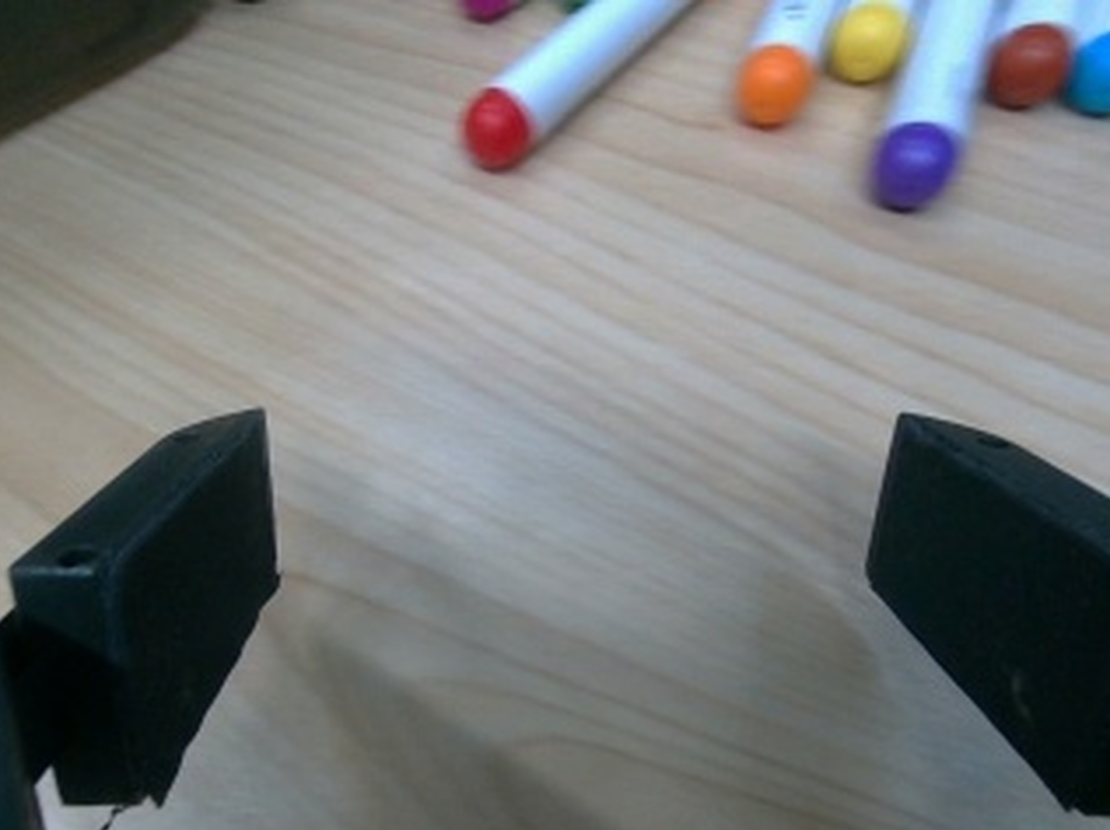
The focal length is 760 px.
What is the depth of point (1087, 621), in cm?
6.2
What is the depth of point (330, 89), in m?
0.180
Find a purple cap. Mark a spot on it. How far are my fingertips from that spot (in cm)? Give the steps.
Where the fingertips would meet: pixel (556, 464), depth ≈ 11.2 cm
Purple cap: pixel (915, 155), depth ≈ 13.7 cm
Ahead = object depth - fingertip depth = 13.7 - 11.2 = 2.5 cm
Right of the fingertips ≈ 6.7 cm
Down from the fingertips ≈ -5.4 cm
Total distance = √(ahead² + right² + down²) = √(2.5² + 6.7² + (-5.4)²) = 9.0 cm
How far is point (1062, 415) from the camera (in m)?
0.121
